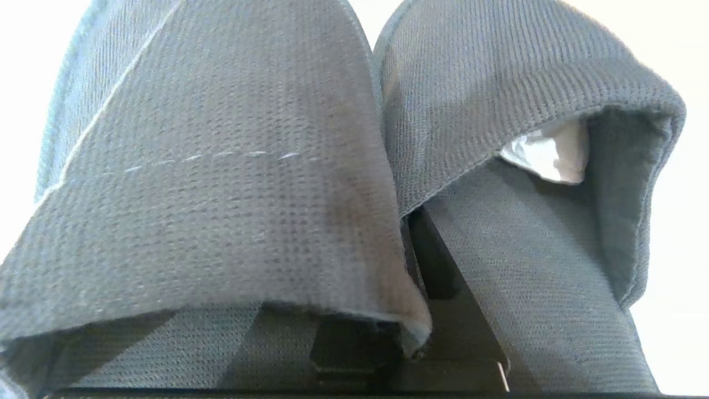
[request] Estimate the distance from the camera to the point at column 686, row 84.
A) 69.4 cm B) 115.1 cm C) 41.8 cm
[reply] C
